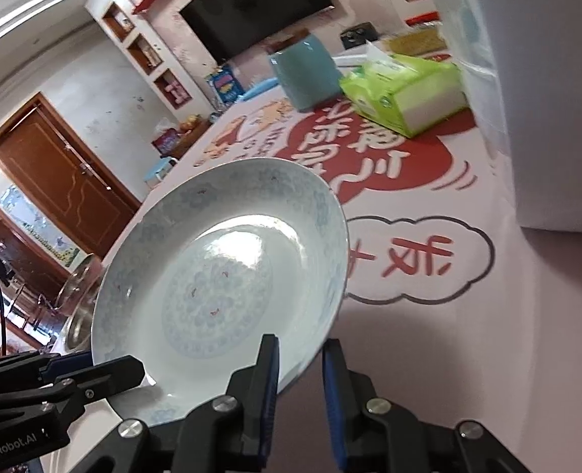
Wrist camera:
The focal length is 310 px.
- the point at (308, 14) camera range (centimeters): 171.7
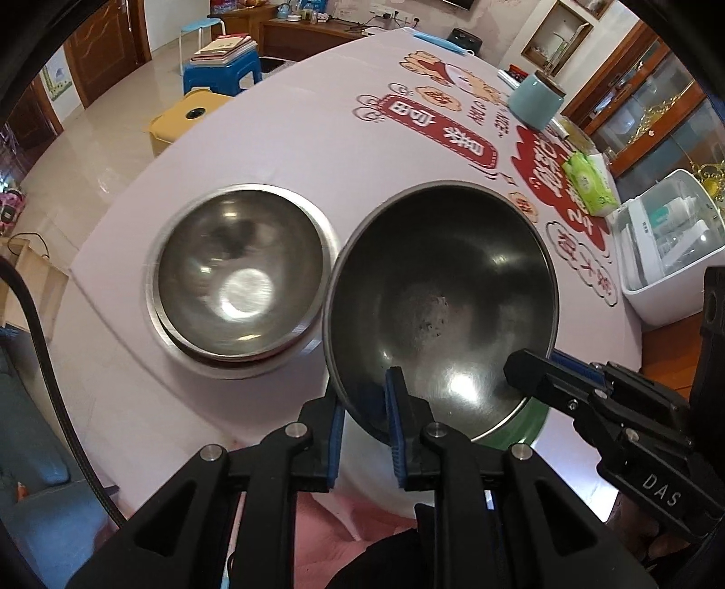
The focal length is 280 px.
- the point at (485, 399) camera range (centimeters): 12.6
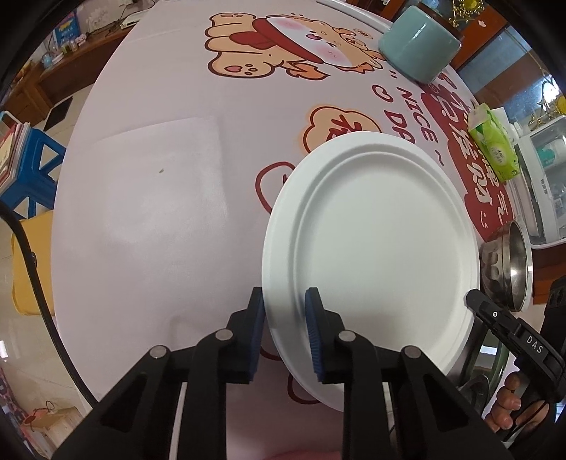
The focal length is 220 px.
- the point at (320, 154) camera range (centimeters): 13.7
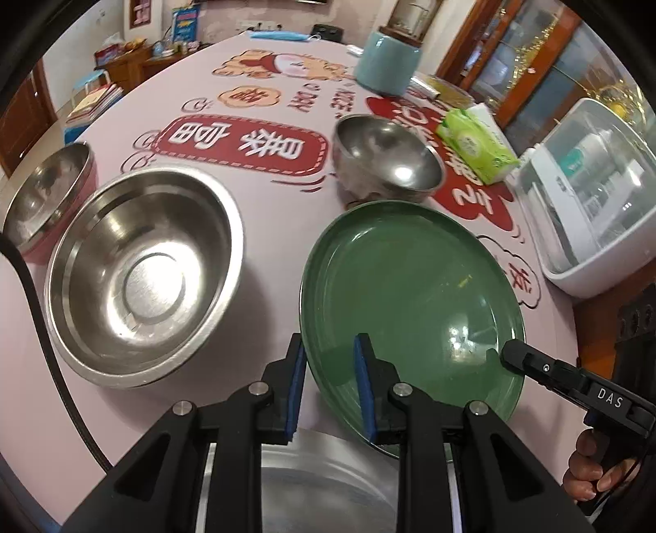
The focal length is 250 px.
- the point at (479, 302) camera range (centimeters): 16.3
